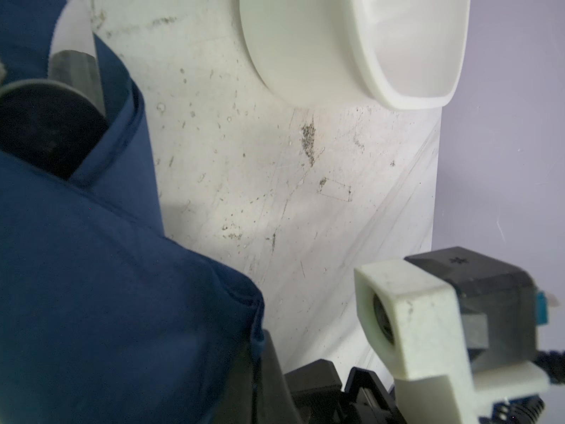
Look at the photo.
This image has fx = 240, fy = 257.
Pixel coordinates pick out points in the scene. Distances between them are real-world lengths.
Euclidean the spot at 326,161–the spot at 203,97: 10.8 cm
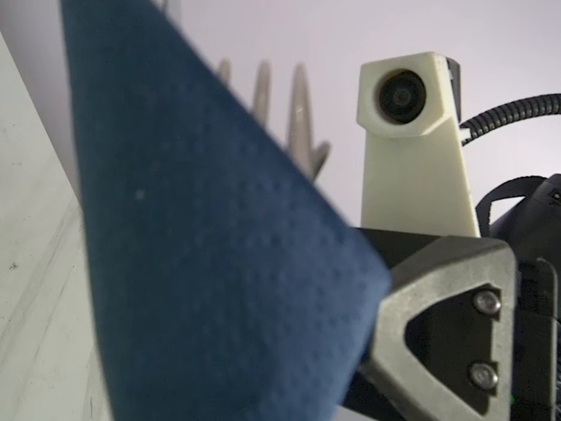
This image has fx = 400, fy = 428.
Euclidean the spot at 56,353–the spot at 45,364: 2.2 cm
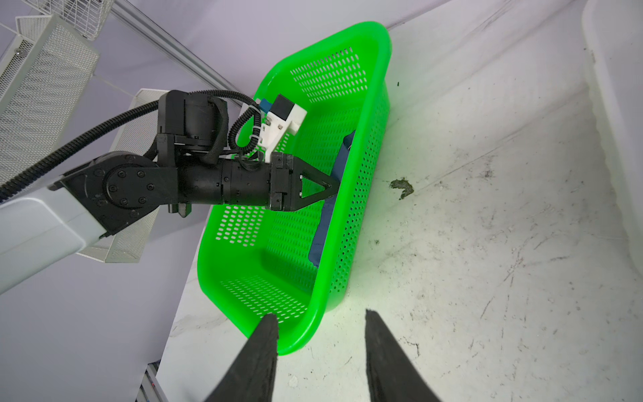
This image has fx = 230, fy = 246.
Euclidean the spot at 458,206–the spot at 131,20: 74.7 cm
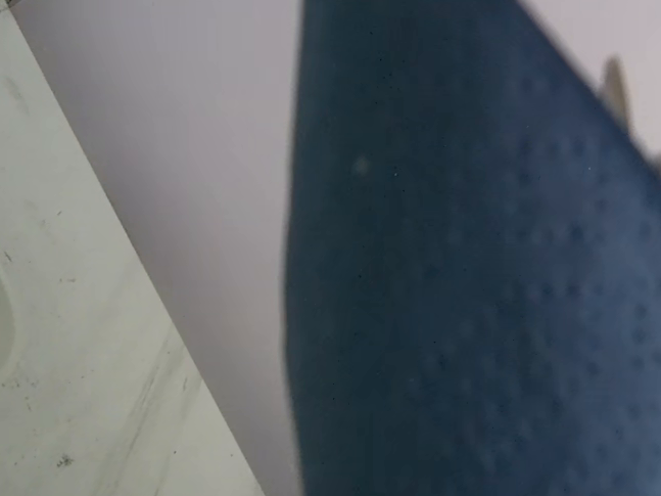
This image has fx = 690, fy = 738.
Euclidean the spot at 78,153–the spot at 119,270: 11.2 cm
